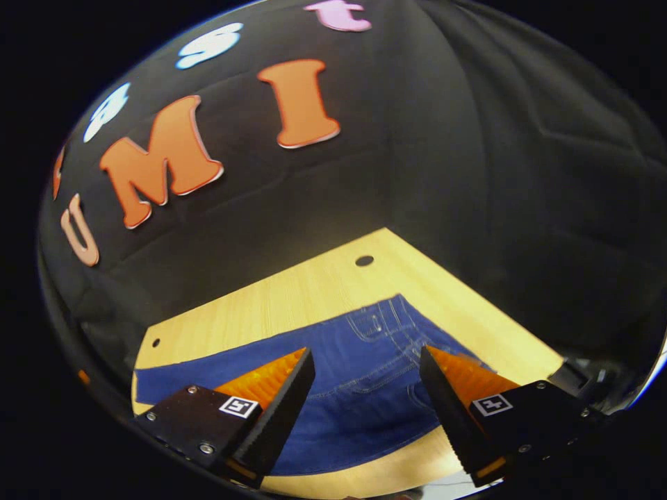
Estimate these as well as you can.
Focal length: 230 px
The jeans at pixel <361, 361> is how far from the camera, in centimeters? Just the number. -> 32.3
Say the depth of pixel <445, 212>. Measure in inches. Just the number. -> 28.8
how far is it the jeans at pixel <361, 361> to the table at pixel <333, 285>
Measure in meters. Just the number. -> 0.274
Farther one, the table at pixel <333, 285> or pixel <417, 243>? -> pixel <417, 243>
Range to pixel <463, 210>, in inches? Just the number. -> 25.6
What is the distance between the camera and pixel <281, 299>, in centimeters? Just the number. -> 57.8
